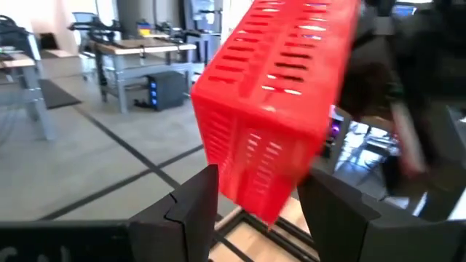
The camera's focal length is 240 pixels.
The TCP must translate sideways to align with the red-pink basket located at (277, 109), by 4 millimetres to the right.
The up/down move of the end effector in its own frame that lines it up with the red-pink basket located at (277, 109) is 36 millimetres up.
